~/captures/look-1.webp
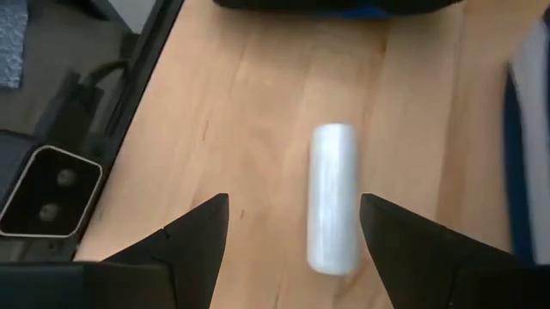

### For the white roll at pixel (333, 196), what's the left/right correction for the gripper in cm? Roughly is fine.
2 centimetres right

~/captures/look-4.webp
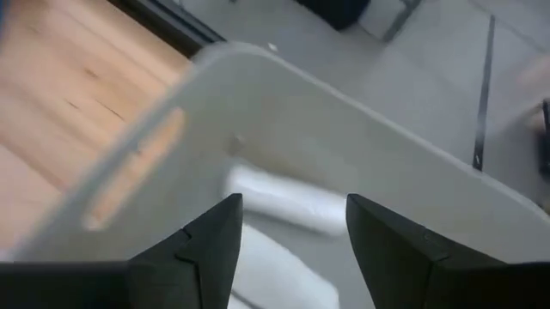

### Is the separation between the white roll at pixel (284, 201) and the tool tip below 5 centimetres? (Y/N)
N

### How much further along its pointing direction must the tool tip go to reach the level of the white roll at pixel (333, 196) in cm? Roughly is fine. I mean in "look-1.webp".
3 centimetres

